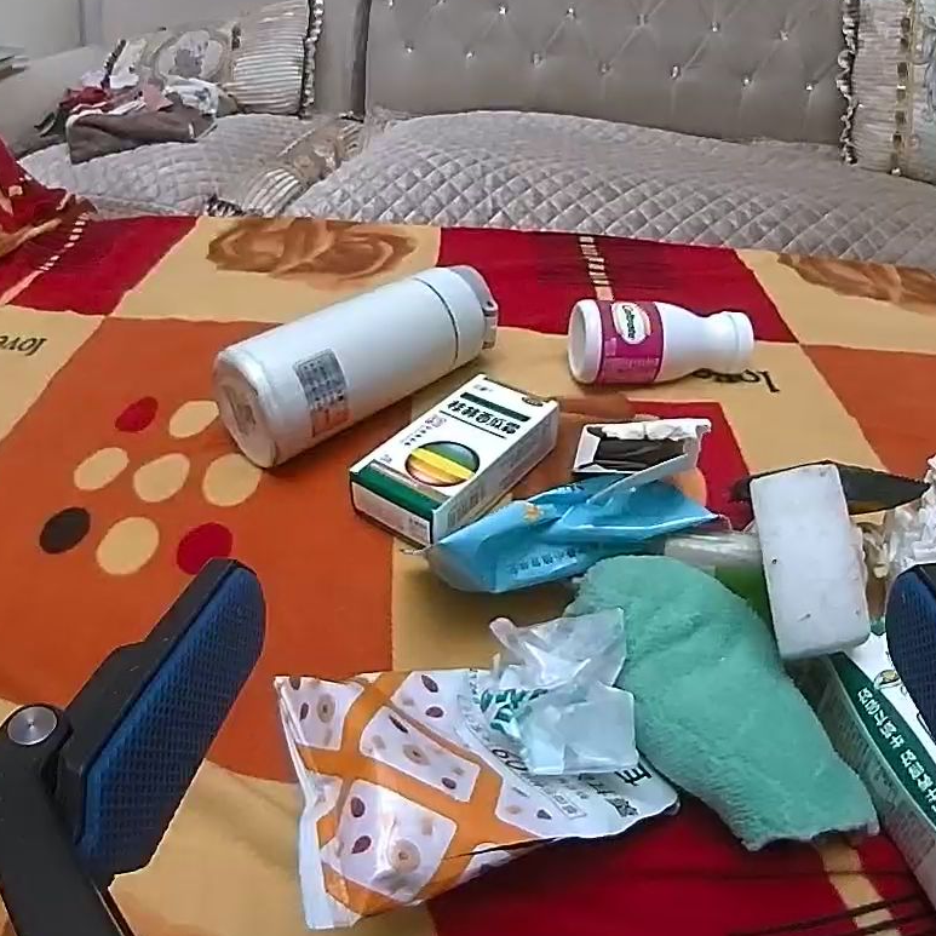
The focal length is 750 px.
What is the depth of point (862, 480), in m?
0.29
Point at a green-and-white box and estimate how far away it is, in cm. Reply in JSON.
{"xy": [454, 464], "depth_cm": 33.3}
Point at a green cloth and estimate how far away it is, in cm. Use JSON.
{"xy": [723, 721], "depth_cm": 20.4}
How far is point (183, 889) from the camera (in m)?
0.17
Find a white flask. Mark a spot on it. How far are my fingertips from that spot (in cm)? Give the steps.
Where the fingertips would meet: pixel (574, 562), depth ≈ 13.1 cm
White flask: pixel (314, 377), depth ≈ 34.7 cm
Forward = object depth - fingertip depth = 34.7 - 13.1 = 21.6 cm
Right of the fingertips ≈ -12.7 cm
Down from the fingertips ≈ -3.0 cm
Straight-line distance = sqrt(forward^2 + right^2 + down^2) = sqrt(21.6^2 + (-12.7)^2 + (-3.0)^2) = 25.2 cm
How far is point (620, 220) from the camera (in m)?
1.16
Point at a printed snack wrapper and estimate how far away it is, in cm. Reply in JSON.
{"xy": [414, 797], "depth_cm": 16.1}
